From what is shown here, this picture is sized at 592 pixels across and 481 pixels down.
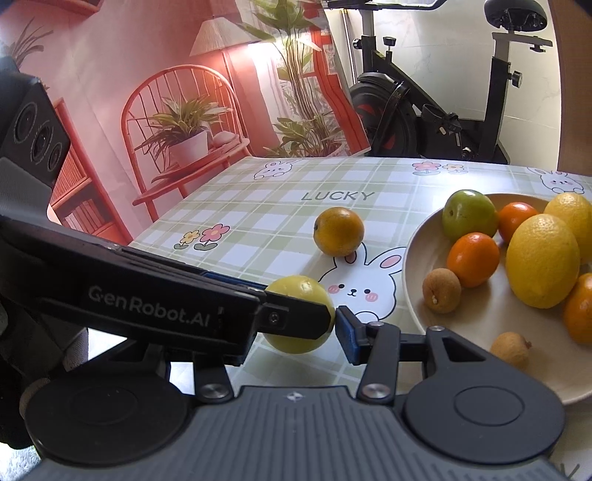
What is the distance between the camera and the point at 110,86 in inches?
23.28

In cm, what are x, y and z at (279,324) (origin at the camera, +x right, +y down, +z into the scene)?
(-0.5, 3.1, 10.1)

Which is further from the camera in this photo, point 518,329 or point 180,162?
point 180,162

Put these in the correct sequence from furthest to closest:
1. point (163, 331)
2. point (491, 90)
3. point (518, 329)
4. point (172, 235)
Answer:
point (491, 90)
point (172, 235)
point (518, 329)
point (163, 331)

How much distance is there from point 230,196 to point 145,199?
53.3 cm

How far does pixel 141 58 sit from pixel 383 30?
1.126 m

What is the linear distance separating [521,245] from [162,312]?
0.178 metres

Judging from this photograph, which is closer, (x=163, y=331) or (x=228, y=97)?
(x=163, y=331)

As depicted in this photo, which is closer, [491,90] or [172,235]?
[172,235]

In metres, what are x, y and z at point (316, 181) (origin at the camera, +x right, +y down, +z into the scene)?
(0.033, -0.087, 0.378)

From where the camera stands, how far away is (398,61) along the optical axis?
3.588 ft

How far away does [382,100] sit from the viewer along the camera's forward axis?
3.347ft

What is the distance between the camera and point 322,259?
24.3 cm

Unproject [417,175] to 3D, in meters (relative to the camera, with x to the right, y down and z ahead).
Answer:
(0.160, -0.087, 0.321)

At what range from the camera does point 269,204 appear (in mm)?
361

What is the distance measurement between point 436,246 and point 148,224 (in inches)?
33.95

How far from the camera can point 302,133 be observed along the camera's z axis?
3.418 feet

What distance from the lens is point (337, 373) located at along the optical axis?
0.150m

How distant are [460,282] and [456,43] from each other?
1299 millimetres

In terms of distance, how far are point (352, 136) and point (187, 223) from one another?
3.147ft

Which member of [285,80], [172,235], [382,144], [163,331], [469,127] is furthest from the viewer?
[382,144]

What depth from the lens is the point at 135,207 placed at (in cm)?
77.9

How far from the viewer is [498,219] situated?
17.4 centimetres
